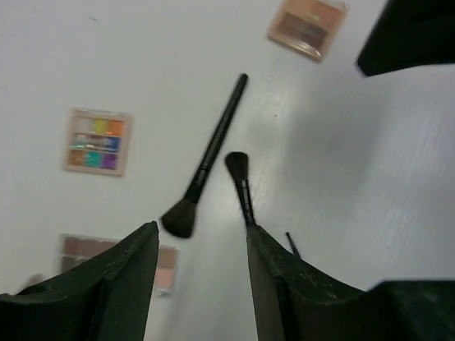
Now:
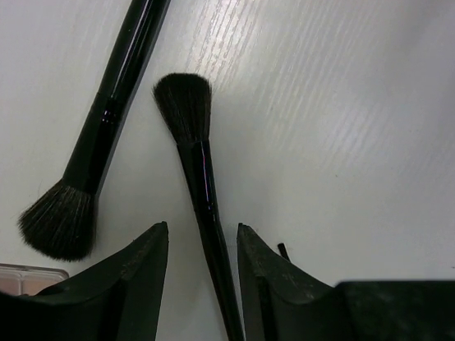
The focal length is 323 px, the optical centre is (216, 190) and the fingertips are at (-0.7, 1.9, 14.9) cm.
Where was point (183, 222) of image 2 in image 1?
[236, 221]
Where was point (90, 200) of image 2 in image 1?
[194, 206]
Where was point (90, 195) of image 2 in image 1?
[195, 204]
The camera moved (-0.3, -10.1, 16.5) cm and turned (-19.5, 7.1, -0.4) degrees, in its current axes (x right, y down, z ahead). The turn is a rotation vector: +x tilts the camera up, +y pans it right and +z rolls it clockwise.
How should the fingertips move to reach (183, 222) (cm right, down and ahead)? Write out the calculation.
In image 1: (236, 221)
Lens distortion: small
With the camera's turn undone = (236, 221) rotated by (19.5, -7.1, 0.4) degrees = (196, 109)
Parallax in y = 109 − 222 = -113 px
Pixels from centre = 109 − 190 = -81 px
Depth = (focal length × move down − pixels from centre × move ahead) / parallax = (323 × (-10.1) − (-81) × 16.5) / (-113) = (-3262.3 − (-1336.5)) / (-113) = -1925.8 / (-113) = 17.0 cm
Right of the camera = (x − centre x) × depth / focal length = (183 − 216) × 17.0 / 323 = -1.7 cm
Down from the camera = (y − centre y) × depth / focal length = (222 − 190) × 17.0 / 323 = 1.7 cm
From the fingertips = (right, down, depth) − fingertips = (-1.7, 1.7, 17.0) − (-0.7, 1.9, 14.9) = (-1.0, -0.2, 2.1) cm
Is that point where the fingertips would close? maybe
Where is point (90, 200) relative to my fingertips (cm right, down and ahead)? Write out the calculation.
In image 1: (194, 206)
Lens distortion: small
With the camera's turn undone = (194, 206) rotated by (19.5, -7.1, 0.4) degrees = (151, 92)
Parallax in y = 92 − 200 = -108 px
Pixels from centre = 92 − 190 = -98 px
Depth = (focal length × move down − pixels from centre × move ahead) / parallax = (323 × (-10.1) − (-98) × 16.5) / (-108) = (-3262.3 − (-1617)) / (-108) = -1645.3 / (-108) = 15.2 cm
Right of the camera = (x − centre x) × depth / focal length = (90 − 216) × 15.2 / 323 = -5.9 cm
Down from the camera = (y − centre y) × depth / focal length = (200 − 190) × 15.2 / 323 = 0.5 cm
From the fingertips = (right, down, depth) − fingertips = (-5.9, 0.5, 15.2) − (-0.7, 1.9, 14.9) = (-5.2, -1.4, 0.3) cm
Is that point where the fingertips would close? no
